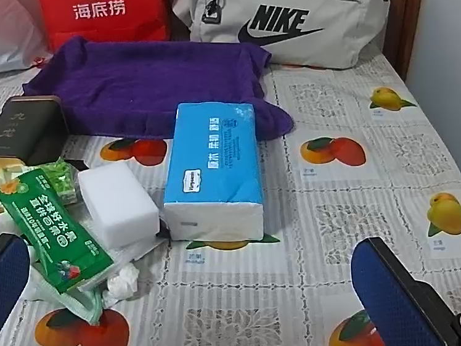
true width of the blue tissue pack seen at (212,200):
8 centimeters
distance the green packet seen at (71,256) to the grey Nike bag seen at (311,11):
50 centimeters
